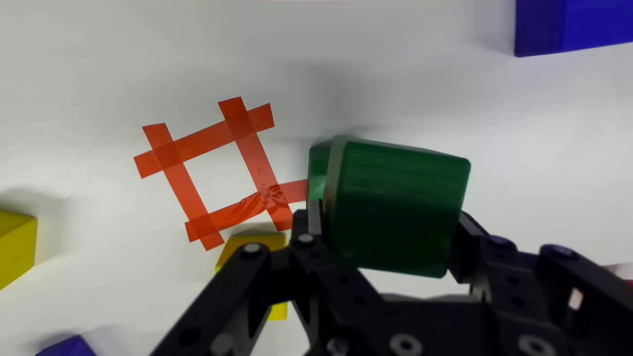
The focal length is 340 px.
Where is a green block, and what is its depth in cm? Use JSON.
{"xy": [395, 212], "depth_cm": 13.6}
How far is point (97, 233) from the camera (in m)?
0.287
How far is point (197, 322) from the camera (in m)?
0.083
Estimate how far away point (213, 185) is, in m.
0.278
